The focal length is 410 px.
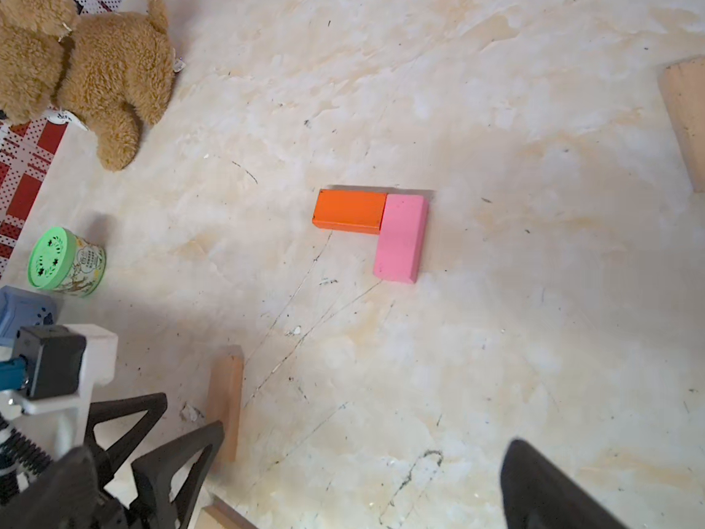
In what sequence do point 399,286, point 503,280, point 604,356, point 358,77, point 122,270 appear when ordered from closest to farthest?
point 604,356 < point 503,280 < point 399,286 < point 358,77 < point 122,270

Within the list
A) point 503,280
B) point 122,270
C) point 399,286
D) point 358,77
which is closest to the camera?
point 503,280

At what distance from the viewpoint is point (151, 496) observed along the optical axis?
23.0 centimetres

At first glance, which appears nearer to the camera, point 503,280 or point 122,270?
point 503,280

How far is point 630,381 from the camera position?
10.20 inches

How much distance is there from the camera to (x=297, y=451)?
1.022ft

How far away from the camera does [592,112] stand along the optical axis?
0.306 metres

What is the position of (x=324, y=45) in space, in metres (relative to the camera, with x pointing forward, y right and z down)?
(0.416, -0.031, -0.211)

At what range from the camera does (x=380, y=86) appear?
37.5 centimetres

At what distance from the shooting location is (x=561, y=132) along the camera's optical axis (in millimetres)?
310

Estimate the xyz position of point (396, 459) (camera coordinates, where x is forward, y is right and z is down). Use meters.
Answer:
(0.288, 0.026, 0.118)

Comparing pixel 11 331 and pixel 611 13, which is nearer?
pixel 611 13

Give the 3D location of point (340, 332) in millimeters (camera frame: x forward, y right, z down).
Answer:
(325, -11, 48)

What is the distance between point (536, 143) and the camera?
0.313m

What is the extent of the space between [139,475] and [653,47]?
1.361 feet

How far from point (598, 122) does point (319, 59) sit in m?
0.250

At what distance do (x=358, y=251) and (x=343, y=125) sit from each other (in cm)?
11.6

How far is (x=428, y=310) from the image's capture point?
1.006 ft

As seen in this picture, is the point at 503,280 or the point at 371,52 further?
the point at 371,52

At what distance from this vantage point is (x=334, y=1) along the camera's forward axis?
0.428 metres

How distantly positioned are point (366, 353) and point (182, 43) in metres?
0.461

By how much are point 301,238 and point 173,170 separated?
0.661 ft

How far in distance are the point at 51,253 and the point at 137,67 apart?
223 millimetres
